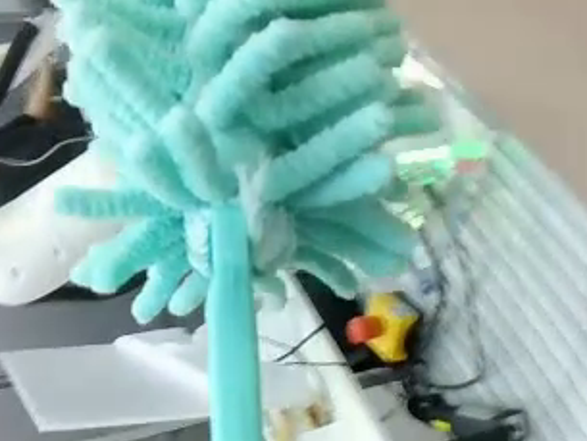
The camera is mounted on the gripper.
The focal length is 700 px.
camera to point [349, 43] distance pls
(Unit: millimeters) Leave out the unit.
144

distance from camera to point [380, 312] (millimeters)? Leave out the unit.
996

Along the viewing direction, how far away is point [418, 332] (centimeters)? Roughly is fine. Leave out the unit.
98

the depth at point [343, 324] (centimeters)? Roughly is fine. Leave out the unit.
107

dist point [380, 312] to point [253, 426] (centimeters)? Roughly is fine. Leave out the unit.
89

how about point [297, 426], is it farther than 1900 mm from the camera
no

